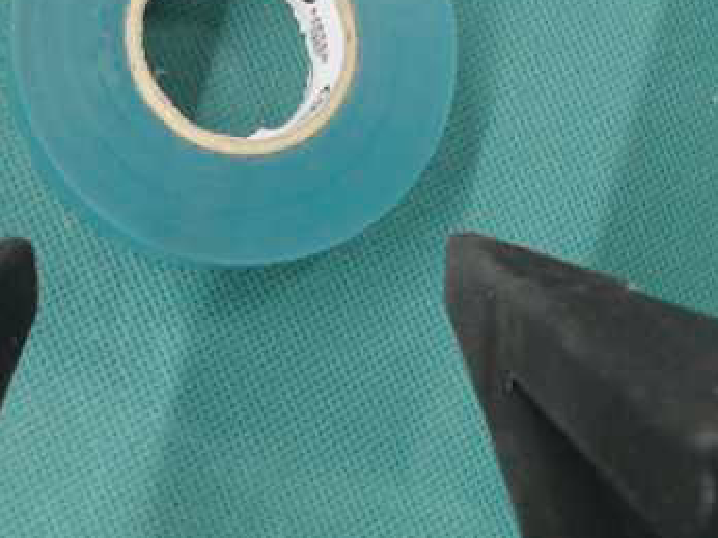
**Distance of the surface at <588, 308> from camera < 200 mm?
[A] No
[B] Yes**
B

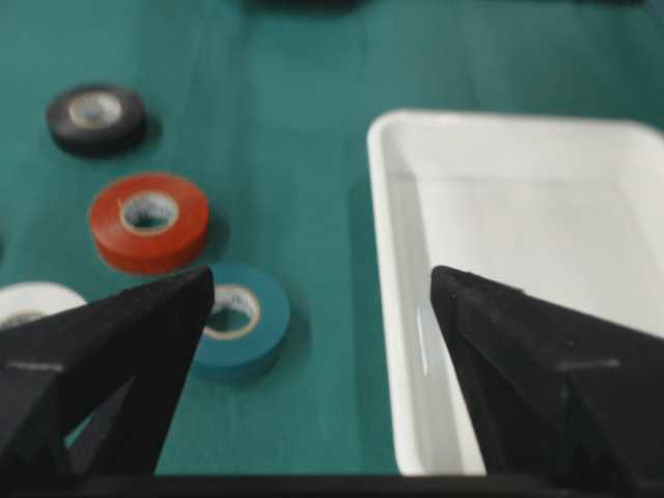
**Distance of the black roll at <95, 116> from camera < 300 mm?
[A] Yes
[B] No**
B

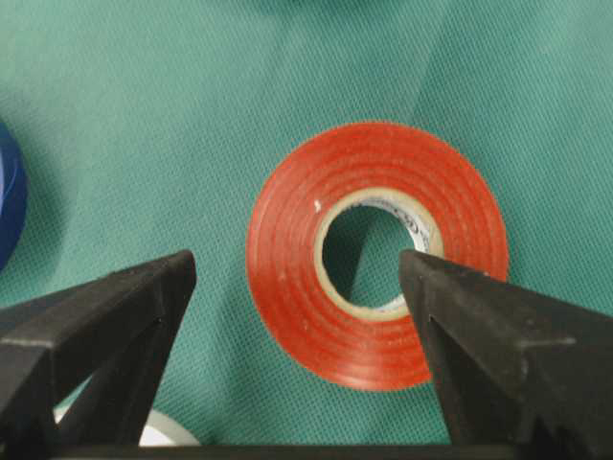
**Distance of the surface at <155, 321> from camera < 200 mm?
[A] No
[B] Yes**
B

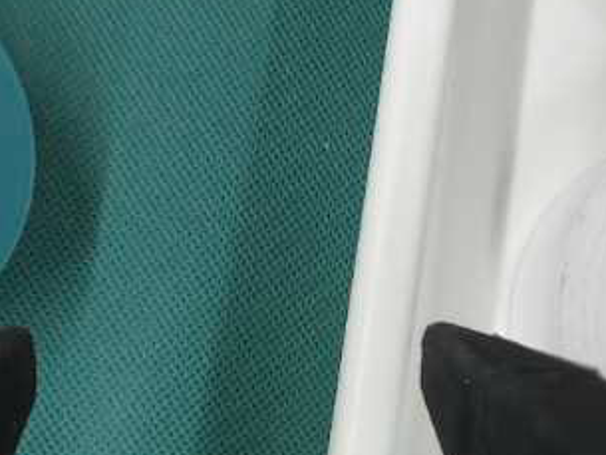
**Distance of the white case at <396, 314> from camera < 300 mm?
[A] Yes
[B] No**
A

